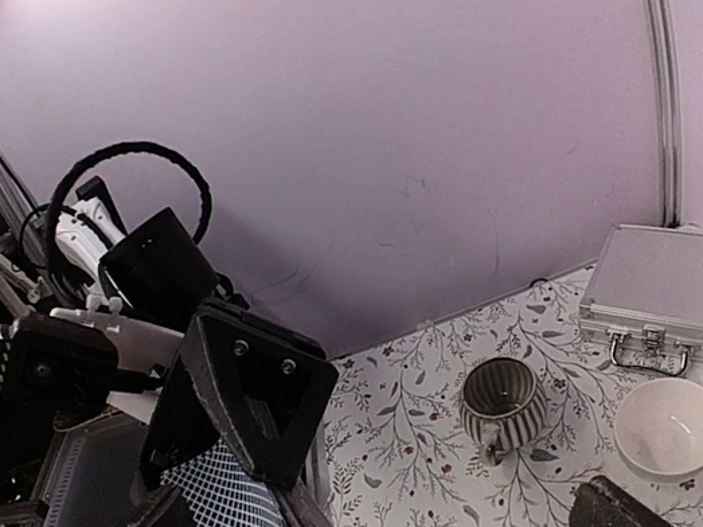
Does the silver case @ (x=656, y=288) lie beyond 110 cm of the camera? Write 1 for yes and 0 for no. 0
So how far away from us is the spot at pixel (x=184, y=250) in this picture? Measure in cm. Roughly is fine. ~26 cm
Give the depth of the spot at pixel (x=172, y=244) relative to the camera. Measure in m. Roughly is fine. ~0.26 m
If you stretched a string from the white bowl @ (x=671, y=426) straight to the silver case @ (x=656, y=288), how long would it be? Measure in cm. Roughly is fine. ~19 cm
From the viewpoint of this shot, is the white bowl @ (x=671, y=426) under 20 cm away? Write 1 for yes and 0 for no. 0
